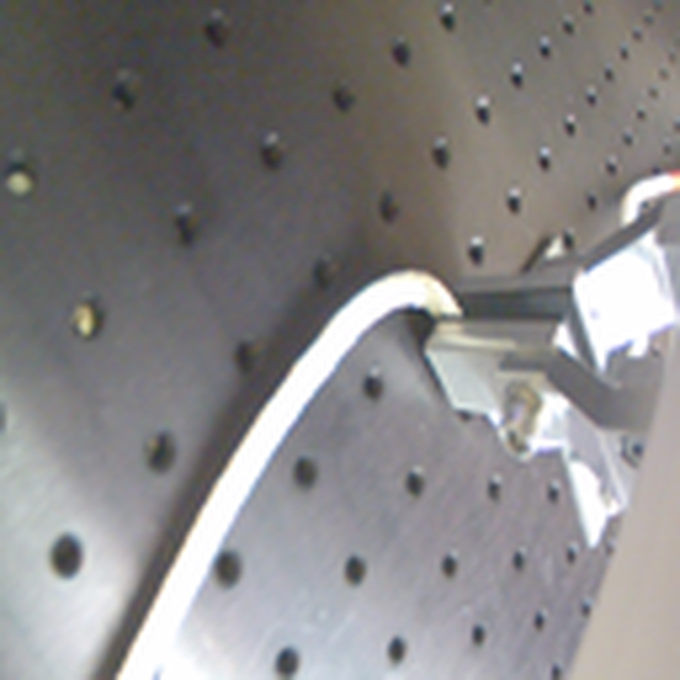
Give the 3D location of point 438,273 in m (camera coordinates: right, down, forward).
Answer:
(0.028, -0.014, 0.151)

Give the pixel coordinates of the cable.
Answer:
[273,422]

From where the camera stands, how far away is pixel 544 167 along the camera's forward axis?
0.188 metres

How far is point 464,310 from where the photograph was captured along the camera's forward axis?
0.148 meters

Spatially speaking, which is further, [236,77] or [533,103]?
[533,103]

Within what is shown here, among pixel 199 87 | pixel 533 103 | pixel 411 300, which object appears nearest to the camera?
pixel 199 87

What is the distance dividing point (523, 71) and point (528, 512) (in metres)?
0.114

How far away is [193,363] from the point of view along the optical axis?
0.111m

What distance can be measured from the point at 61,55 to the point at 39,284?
3.4 cm

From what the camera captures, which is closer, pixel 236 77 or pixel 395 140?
pixel 236 77

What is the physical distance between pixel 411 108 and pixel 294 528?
0.089 meters

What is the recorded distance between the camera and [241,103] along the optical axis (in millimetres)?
118

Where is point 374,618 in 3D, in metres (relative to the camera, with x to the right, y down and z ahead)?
(0.010, 0.054, 0.136)

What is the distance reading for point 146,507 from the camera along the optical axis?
0.104 meters

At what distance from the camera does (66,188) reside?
96mm

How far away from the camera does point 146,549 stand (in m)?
0.103

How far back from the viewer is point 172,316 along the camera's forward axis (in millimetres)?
108

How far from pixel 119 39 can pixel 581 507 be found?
0.188 metres
